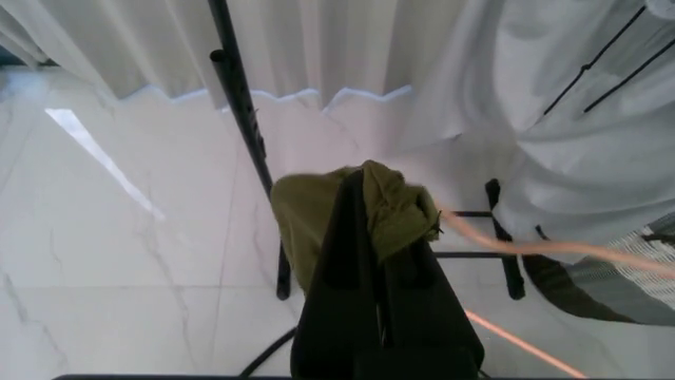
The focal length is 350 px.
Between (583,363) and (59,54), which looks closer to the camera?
(583,363)

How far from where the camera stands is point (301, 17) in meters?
1.088

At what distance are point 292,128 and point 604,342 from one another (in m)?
1.236

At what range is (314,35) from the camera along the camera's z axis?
109.7cm

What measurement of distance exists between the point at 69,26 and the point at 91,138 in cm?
38.9

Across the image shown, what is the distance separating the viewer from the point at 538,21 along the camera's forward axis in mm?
500

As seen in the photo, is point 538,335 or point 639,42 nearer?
point 639,42

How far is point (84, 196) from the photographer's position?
3.834 feet

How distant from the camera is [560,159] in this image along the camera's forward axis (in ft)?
1.842

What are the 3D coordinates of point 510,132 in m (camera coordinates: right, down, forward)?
(0.312, -0.108, 0.603)

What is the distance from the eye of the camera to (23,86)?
135.4cm

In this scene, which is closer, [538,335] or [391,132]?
[538,335]

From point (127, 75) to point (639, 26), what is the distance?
4.879 ft

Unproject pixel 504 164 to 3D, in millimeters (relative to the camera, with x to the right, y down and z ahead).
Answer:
(624, -107, 1253)

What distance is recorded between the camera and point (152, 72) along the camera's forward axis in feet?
4.133

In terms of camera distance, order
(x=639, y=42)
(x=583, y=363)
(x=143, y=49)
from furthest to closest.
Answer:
(x=143, y=49) → (x=583, y=363) → (x=639, y=42)

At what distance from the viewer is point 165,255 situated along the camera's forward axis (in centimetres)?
108.9

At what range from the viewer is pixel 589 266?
32.70 inches

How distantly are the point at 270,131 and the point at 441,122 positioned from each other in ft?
2.405

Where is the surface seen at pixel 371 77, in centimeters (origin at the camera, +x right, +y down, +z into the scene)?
(14.0, -43.9, 129.9)

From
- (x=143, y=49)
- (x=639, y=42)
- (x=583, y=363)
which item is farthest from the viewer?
(x=143, y=49)

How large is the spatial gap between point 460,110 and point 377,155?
543mm

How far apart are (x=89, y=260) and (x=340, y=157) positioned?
891mm
